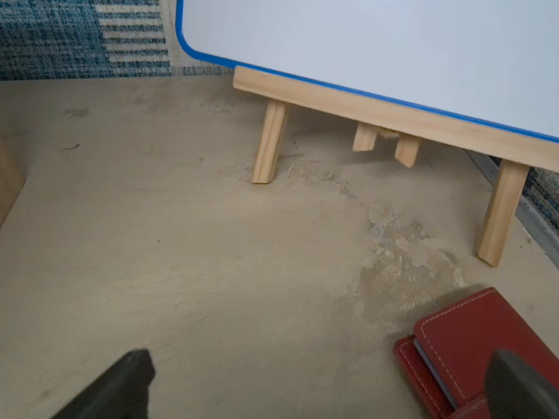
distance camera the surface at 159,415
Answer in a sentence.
The camera is separated from the surface at 159,415 by 190 millimetres.

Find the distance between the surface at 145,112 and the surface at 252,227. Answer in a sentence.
The real-world distance between the surface at 145,112 and the surface at 252,227 is approximately 186 millimetres.

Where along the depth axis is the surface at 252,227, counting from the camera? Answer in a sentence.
As far as I can tell, the surface at 252,227 is 267 millimetres from the camera.

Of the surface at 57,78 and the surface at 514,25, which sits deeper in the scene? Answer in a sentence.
Between the surface at 57,78 and the surface at 514,25, the object deeper in the scene is the surface at 57,78.

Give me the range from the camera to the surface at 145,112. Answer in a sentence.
The surface at 145,112 lies at roughly 369 millimetres from the camera.

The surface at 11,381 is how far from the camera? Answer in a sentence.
As far as I can tell, the surface at 11,381 is 202 millimetres from the camera.

